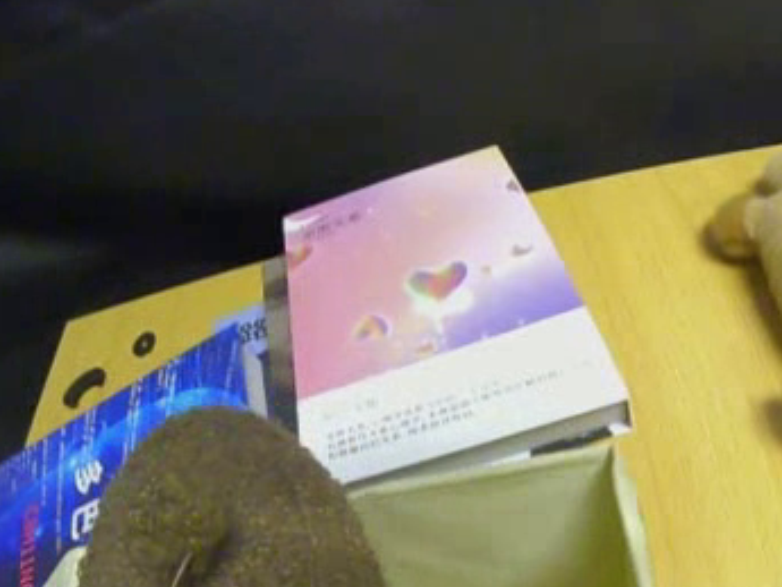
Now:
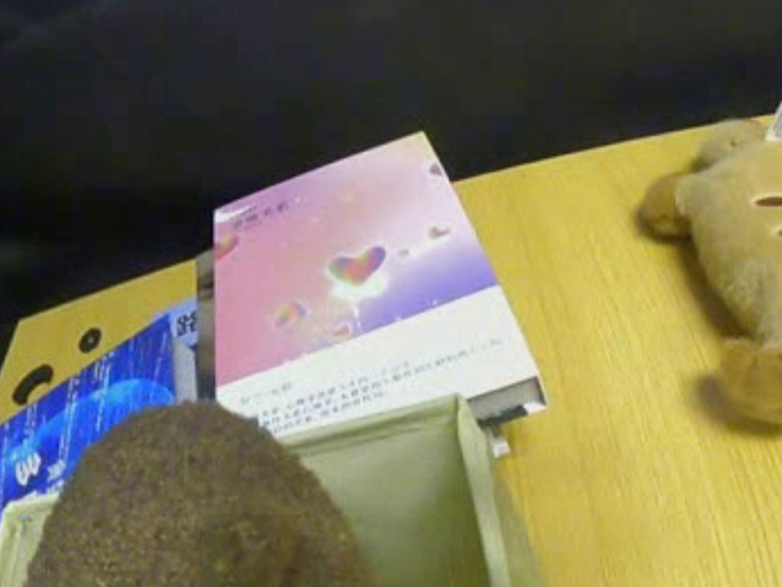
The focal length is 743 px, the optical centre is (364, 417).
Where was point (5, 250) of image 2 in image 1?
[60, 250]
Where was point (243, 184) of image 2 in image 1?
[313, 192]
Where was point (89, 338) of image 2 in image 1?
[143, 342]
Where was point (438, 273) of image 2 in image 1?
[523, 291]
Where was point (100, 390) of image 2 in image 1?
[166, 399]
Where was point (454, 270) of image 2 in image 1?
[539, 290]
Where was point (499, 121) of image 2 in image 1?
[563, 134]
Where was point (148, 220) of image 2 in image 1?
[206, 224]
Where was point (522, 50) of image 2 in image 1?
[590, 66]
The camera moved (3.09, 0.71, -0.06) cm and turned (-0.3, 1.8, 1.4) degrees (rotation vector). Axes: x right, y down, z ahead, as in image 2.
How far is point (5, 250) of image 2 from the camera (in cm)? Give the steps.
Match in image 1: (60, 250)
Lens distortion: too large to triangulate
Depth ≈ 69.9 cm
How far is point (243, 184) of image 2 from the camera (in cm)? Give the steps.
Match in image 1: (313, 192)
Lens distortion: too large to triangulate
Depth ≈ 63.1 cm
